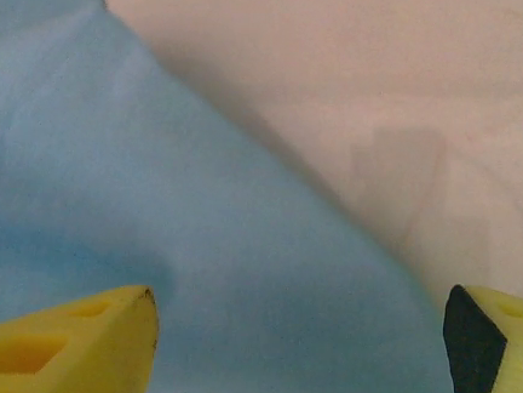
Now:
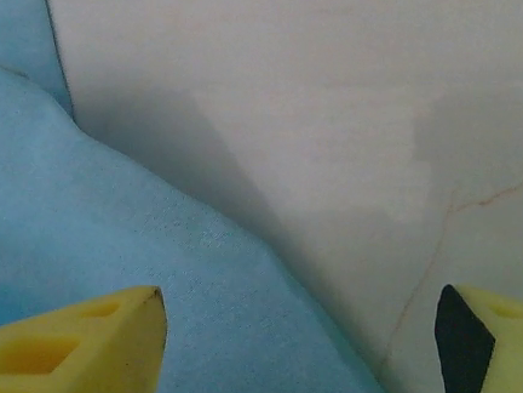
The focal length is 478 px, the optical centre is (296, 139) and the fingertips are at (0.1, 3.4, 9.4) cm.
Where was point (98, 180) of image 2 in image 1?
[164, 115]
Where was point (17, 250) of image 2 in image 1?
[71, 191]
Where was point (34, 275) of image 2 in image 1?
[86, 215]
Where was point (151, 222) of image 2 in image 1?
[208, 156]
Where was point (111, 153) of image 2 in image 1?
[182, 89]
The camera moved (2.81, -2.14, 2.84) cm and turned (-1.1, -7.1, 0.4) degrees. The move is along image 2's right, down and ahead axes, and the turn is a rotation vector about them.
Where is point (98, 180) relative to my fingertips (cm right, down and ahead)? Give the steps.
In image 1: (164, 115)
Lens distortion: small
With the camera's turn undone = (164, 115) rotated by (1.1, 7.1, -0.4) degrees = (226, 107)
Disparity in x = 226 − 98 = 128 px
Pixels from centre = 226 − 296 = -70 px
Depth = (focal length × move right − pixels from centre × move ahead) ÷ disparity = (478 × 2.81 − (-70) × 2.84) ÷ 128 = (1343.18 − (-198.8)) ÷ 128 = 1541.98 ÷ 128 = 12.0 cm
Right of the camera = (x − centre x) × depth ÷ focal length = (98 − 296) × 12.0 ÷ 478 = -5.0 cm
Down from the camera = (y − centre y) × depth ÷ focal length = (180 − 139) × 12.0 ÷ 478 = 1.0 cm
Offset = (right, down, depth) − fingertips = (-5.0, 1.0, 12.0) − (0.1, 3.4, 9.4) = (-5.1, -2.4, 2.6) cm
Would closing now pinch that exact spot? no
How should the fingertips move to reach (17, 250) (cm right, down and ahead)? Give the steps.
In image 1: (71, 191)
Lens distortion: small
With the camera's turn undone = (71, 191) rotated by (1.1, 7.1, -0.4) degrees = (140, 181)
Disparity in x = 140 − 17 = 123 px
Pixels from centre = 140 − 296 = -156 px
Depth = (focal length × move right − pixels from centre × move ahead) ÷ disparity = (478 × 2.81 − (-156) × 2.84) ÷ 123 = (1343.18 − (-443.04)) ÷ 123 = 1786.22 ÷ 123 = 14.5 cm
Right of the camera = (x − centre x) × depth ÷ focal length = (17 − 296) × 14.5 ÷ 478 = -8.5 cm
Down from the camera = (y − centre y) × depth ÷ focal length = (250 − 139) × 14.5 ÷ 478 = 3.4 cm
Offset = (right, down, depth) − fingertips = (-8.5, 3.4, 14.5) − (0.1, 3.4, 9.4) = (-8.6, 0.0, 5.1) cm
Would closing now pinch that exact spot? no
